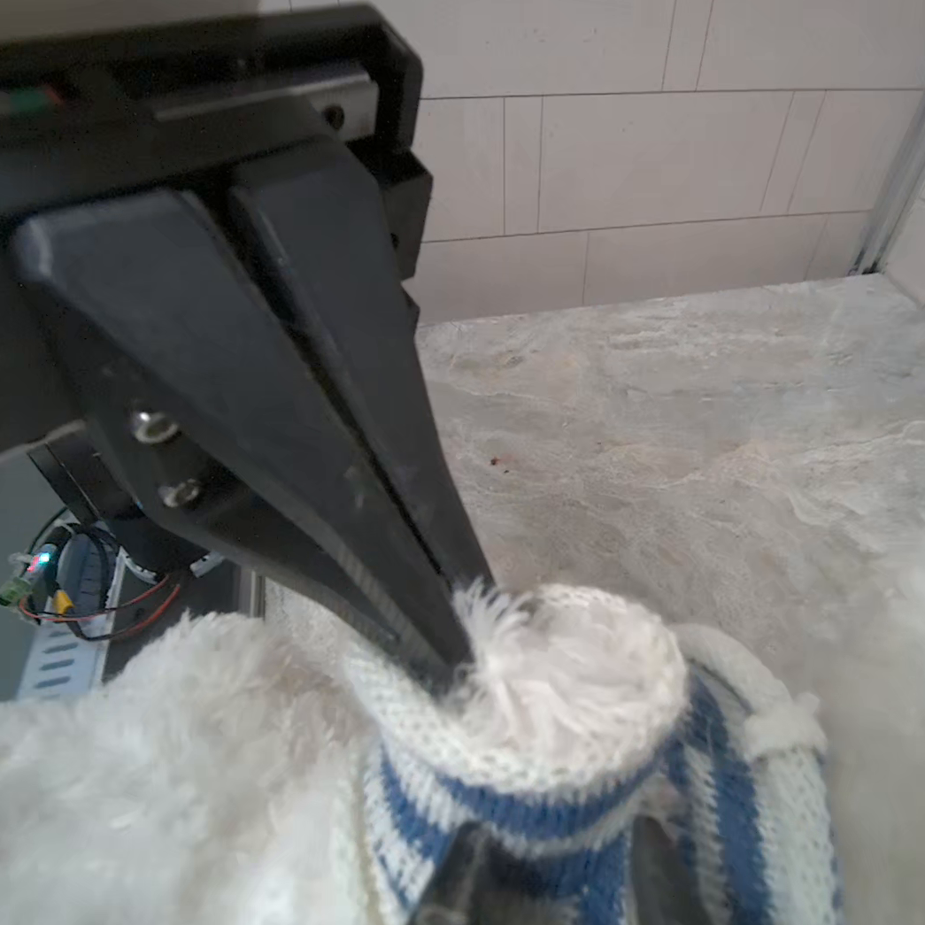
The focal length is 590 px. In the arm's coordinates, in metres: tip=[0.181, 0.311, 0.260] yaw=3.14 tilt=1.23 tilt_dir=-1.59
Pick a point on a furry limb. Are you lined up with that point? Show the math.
Furry limb: pixel (555, 669)
Going straight down, the gripper lands at: (538, 856)
Offset right in the image ≈ 0.001 m
Offset up in the image ≈ 0.016 m
Image right, in the arm's axes = (cos(yaw), sin(yaw)) = (cos(3.14), sin(3.14)) = (-1.000, 0.002)
Image up, in the arm's axes = (-sin(yaw), cos(yaw)) = (-0.002, -1.000)
Move = offset right · image right + offset up · image up = 0.001 · (-1.000, 0.002) + 0.016 · (-0.002, -1.000) = (-0.001, -0.016) m
New position = tip + move = (0.181, 0.311) + (-0.001, -0.016) = (0.180, 0.295) m
Distance to move = √((-0.001)² + (-0.016)²) = 0.016 m
Lined up (within 0.02 m)? 0.016 < 0.02, so yes
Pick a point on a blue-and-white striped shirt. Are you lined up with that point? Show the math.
Blue-and-white striped shirt: pixel (738, 789)
Going straight down, the gripper lands at: (538, 856)
Offset right in the image ≈ 0.033 m
Offset up in the image ≈ 0.008 m
Image right, in the arm's axes = (cos(yaw), sin(yaw)) = (cos(3.14), sin(3.14)) = (-1.000, 0.002)
Image up, in the arm's axes = (-sin(yaw), cos(yaw)) = (-0.002, -1.000)
Move = offset right · image right + offset up · image up = 0.033 · (-1.000, 0.002) + 0.008 · (-0.002, -1.000) = (-0.033, -0.008) m
New position = tip + move = (0.181, 0.311) + (-0.033, -0.008) = (0.148, 0.303) m
Distance to move = √((-0.033)² + (-0.008)²) = 0.034 m
Lined up (within 0.02 m)? 0.034 ≥ 0.02, so no
